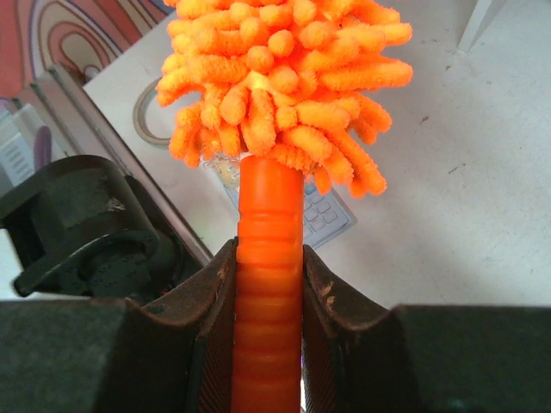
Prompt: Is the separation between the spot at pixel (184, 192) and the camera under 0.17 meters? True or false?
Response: false

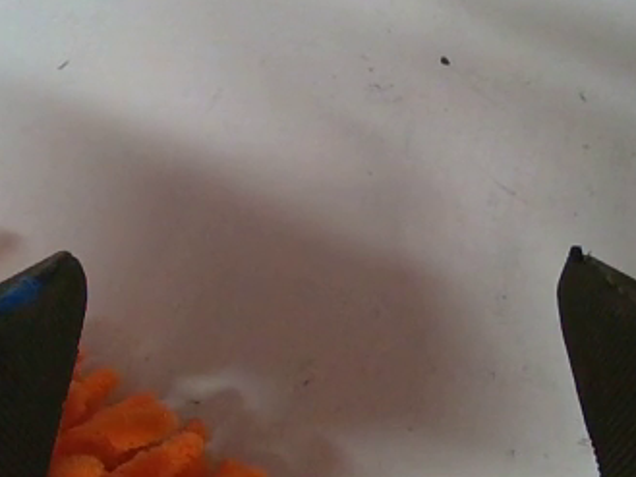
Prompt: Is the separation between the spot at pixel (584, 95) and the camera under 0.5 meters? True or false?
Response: true

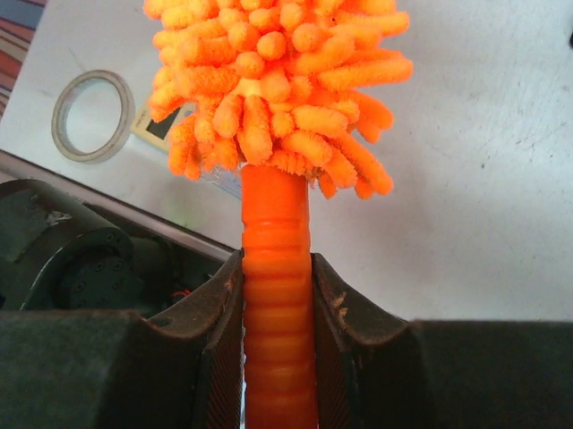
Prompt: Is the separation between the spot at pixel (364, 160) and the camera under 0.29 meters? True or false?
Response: true

